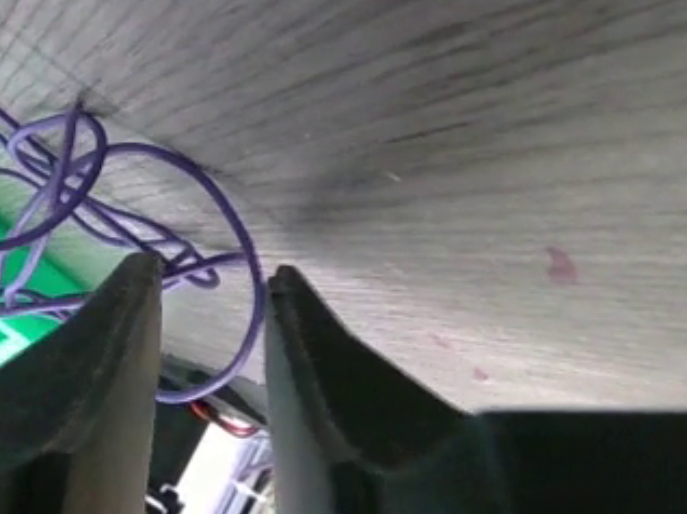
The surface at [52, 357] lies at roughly 3.7 in from the camera.
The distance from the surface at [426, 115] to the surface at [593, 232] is 0.9 in.
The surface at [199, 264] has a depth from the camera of 6.8 in.
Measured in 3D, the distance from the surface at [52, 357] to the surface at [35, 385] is 0.3 in.
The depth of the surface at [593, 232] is 3.6 in.
